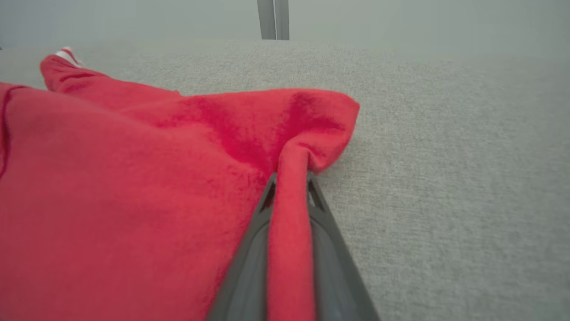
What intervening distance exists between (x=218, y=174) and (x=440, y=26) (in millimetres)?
624

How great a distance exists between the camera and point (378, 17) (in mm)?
504

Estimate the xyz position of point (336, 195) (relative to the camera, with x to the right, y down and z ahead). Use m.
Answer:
(0.027, 0.018, 0.119)

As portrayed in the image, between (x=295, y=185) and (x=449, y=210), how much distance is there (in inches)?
3.39

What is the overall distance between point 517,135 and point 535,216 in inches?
2.65

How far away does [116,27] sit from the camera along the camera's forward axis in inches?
25.01

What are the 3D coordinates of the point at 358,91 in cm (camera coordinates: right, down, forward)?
(6.1, -5.6, 18.5)

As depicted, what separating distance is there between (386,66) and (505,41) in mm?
509

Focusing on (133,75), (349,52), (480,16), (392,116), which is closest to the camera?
(392,116)

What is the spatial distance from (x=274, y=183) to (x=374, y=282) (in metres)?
0.058

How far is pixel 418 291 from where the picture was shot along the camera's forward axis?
0.091m

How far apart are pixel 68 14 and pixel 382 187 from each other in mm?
965

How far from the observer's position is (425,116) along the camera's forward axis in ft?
0.528

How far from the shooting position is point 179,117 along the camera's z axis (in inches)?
4.49

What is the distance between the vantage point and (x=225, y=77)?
0.688 ft

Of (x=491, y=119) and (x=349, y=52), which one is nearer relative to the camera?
(x=491, y=119)

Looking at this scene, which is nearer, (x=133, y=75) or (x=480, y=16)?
(x=133, y=75)

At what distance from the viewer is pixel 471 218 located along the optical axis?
0.361ft

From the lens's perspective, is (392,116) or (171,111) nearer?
(171,111)

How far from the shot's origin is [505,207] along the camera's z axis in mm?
113

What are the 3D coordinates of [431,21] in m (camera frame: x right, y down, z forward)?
(0.323, -0.307, 0.489)

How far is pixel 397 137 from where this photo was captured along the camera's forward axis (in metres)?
0.147

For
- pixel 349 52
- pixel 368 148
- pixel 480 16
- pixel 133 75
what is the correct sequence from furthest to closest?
pixel 480 16
pixel 349 52
pixel 133 75
pixel 368 148
